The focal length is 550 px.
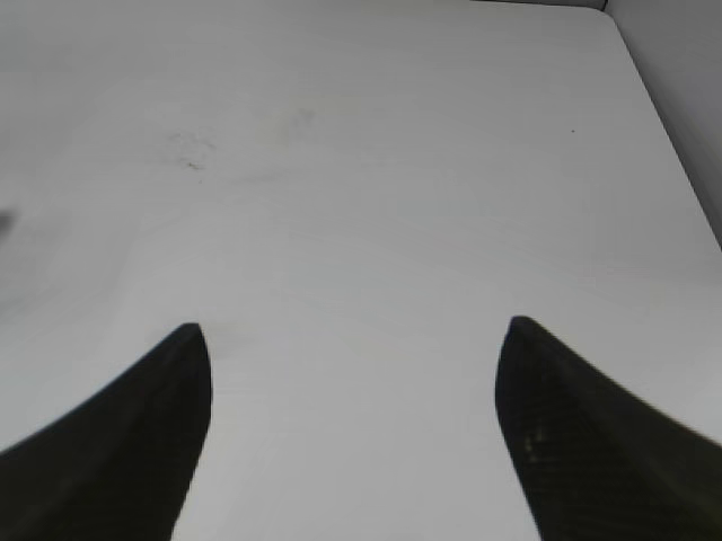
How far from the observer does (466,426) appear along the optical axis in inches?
12.52

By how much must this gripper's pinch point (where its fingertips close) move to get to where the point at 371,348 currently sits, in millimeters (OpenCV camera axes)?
(6, 36, 224)

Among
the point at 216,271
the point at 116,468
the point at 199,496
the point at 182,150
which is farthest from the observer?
the point at 182,150

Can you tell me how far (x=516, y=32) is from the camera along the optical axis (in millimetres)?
568

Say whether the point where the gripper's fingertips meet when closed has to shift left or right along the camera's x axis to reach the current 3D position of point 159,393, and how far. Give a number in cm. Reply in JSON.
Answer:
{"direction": "left", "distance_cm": 3.2}

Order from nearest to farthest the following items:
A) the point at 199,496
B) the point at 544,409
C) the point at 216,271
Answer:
1. the point at 544,409
2. the point at 199,496
3. the point at 216,271

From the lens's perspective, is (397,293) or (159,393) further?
(397,293)

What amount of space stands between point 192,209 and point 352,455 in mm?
213

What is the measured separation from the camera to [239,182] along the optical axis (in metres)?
0.427

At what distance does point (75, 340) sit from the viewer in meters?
0.339

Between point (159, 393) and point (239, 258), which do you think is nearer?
point (159, 393)

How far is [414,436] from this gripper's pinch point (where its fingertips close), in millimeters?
210

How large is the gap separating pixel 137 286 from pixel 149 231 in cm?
4.7

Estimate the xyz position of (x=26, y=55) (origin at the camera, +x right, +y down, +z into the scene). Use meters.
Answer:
(-0.311, -0.180, 0.515)

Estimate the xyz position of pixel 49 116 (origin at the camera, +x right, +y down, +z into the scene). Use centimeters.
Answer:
(-26.1, -11.1, 46.4)

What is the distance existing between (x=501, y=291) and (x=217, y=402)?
0.195m

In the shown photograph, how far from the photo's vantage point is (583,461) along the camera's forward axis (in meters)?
0.084

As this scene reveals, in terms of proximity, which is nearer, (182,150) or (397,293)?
(397,293)

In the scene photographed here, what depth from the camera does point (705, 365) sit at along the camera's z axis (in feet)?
1.138

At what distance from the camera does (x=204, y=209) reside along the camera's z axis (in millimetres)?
408

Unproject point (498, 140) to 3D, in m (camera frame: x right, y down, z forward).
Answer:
(0.113, -0.093, 0.467)

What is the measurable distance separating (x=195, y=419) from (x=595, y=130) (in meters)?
0.456

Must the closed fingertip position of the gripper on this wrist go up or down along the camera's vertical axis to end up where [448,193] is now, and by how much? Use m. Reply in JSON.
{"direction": "up", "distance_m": 0.069}

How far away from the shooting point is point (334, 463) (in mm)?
303

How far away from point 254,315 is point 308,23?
0.342m

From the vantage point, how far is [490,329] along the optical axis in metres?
0.357

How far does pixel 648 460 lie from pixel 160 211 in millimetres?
386
